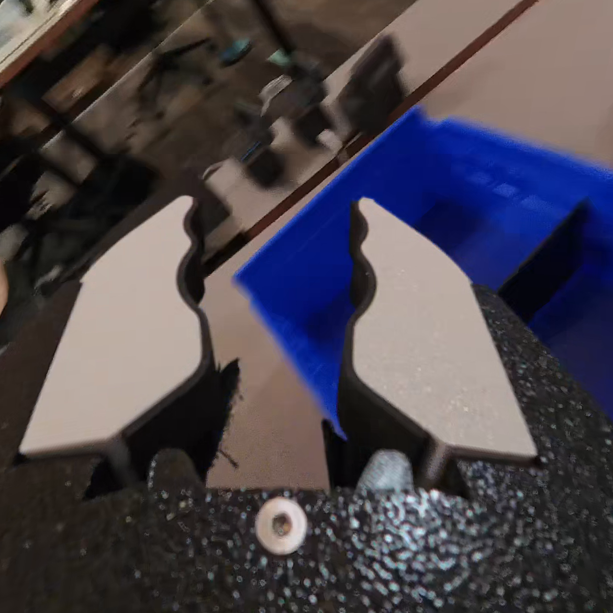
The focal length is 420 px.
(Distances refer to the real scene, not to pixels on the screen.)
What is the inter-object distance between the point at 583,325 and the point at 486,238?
0.320 ft

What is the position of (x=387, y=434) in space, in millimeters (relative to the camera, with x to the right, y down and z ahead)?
(13, 20, 75)

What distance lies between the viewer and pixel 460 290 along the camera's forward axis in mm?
93

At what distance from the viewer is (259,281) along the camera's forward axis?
0.351 metres

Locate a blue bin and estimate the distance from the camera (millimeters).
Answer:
[590, 301], 312 millimeters

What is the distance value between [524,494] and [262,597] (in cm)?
3.7

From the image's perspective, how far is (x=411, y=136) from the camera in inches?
13.56

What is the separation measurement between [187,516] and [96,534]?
0.010 m

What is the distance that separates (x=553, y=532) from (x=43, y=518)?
6.4 cm

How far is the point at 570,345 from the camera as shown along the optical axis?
0.308m

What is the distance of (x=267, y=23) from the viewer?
1746 millimetres

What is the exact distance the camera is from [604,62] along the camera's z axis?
0.386m

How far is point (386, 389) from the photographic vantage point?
7.4cm

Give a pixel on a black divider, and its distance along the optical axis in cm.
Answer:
(546, 269), 28.7 cm

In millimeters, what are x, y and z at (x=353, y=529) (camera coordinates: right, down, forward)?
(5, 25, 55)

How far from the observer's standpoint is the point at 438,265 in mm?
100
